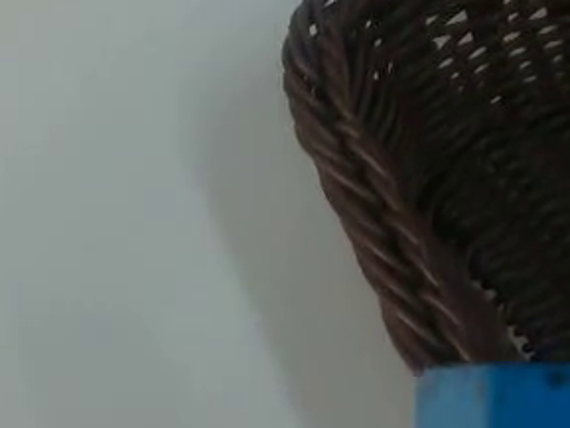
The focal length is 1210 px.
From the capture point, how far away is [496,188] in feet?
1.16

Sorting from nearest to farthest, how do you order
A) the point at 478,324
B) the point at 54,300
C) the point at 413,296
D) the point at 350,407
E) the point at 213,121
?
the point at 413,296, the point at 478,324, the point at 350,407, the point at 54,300, the point at 213,121

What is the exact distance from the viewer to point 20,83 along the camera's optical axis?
403 mm

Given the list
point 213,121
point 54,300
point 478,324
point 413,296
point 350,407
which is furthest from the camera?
point 213,121

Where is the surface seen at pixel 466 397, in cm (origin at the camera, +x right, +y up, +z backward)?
(1.5, -1.5, -10.0)

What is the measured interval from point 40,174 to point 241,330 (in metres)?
0.09

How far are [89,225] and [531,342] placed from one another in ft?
0.46

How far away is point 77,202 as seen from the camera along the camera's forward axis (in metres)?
0.38

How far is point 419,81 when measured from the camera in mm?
345

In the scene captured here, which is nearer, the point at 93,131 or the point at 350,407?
the point at 350,407

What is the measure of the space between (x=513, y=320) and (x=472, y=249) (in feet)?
0.08

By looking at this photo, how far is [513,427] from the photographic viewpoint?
0.09 metres

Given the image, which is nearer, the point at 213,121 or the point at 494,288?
the point at 494,288

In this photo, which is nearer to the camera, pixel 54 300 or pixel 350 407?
pixel 350 407

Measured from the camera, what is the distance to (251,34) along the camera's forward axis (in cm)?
40.4

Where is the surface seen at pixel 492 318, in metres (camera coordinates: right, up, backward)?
(0.056, -0.029, -0.332)

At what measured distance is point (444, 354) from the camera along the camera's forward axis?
0.27 meters

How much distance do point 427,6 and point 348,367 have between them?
0.334 feet

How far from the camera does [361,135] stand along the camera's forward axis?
0.30 m

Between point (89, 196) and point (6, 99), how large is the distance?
48 millimetres

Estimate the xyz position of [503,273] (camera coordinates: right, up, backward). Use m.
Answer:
(0.061, -0.017, -0.341)

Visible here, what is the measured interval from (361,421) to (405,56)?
0.10 m

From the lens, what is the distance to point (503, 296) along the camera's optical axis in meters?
0.34
